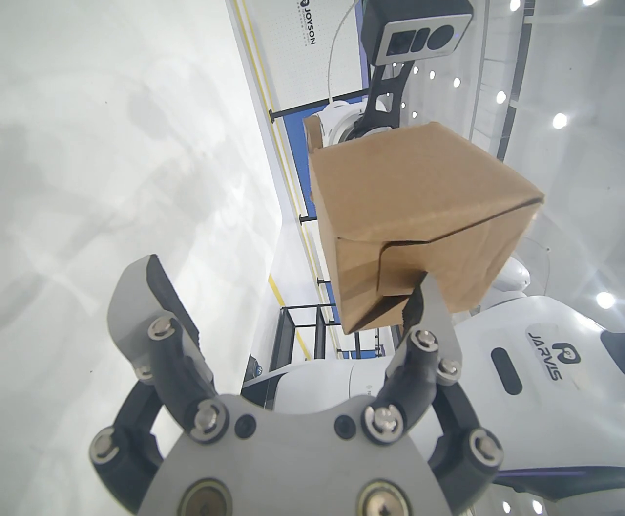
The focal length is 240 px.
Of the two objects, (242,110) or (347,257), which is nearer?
(347,257)

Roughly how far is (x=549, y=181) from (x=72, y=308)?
200.39 inches

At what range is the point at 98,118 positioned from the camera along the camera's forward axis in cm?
17.5

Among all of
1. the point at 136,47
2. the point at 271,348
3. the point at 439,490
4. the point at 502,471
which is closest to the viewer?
the point at 439,490

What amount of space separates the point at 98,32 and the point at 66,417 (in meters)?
0.29

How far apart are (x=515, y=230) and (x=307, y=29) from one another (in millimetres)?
3045

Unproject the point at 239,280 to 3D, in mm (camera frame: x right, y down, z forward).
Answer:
(-103, 32, 412)

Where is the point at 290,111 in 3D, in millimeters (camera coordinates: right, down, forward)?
(-91, -1745, 2654)

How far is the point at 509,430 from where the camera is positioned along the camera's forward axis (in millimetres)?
286

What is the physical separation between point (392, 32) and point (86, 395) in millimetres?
315

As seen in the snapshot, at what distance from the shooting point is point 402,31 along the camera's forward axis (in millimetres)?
139

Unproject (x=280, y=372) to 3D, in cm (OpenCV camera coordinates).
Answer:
(-5.2, 30.7, 65.0)

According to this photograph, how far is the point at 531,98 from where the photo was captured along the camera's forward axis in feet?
10.38

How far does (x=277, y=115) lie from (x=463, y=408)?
317.8 cm

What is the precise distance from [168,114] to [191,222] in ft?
0.41

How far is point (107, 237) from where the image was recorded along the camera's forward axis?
0.18 meters

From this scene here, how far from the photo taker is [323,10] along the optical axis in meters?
2.02

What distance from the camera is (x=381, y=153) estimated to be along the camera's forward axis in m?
0.12

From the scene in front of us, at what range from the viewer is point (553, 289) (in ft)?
8.61

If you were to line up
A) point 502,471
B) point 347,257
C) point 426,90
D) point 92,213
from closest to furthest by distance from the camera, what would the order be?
point 347,257 → point 92,213 → point 502,471 → point 426,90

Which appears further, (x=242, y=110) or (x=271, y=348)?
(x=271, y=348)

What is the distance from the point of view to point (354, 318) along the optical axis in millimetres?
130

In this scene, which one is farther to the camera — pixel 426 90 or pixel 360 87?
pixel 426 90
